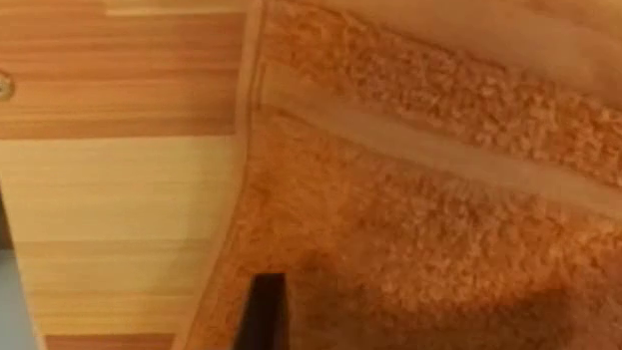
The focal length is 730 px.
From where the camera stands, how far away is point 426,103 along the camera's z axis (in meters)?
0.167

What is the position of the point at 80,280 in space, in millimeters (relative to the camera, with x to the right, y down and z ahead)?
(-66, 31, 214)

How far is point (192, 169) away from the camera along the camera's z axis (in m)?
0.198

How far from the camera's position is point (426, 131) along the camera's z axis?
170 millimetres

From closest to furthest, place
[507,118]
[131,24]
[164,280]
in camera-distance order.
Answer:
[507,118]
[131,24]
[164,280]

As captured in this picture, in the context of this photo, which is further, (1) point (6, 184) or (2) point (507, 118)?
(1) point (6, 184)

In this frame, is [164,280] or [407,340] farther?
[164,280]

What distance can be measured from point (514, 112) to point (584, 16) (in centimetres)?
2.7

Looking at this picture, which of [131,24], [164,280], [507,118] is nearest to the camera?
[507,118]

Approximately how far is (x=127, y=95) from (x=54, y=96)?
0.062 feet

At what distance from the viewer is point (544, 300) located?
0.584 ft

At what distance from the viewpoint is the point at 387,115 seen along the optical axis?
0.561 feet

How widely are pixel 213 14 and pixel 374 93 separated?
0.150 ft

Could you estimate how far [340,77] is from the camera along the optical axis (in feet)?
0.561

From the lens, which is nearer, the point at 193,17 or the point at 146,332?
the point at 193,17

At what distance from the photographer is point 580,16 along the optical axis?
6.48 inches

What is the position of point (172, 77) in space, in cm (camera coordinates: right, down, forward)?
(-3.5, -2.5, 19.0)

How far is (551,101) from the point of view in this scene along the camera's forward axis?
162 mm

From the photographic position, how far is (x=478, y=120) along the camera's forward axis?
0.545 ft

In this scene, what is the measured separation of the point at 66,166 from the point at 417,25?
102 mm

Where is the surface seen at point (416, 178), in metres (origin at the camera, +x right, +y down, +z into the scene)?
(0.026, 0.001, 0.175)

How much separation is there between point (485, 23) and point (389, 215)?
0.051 m
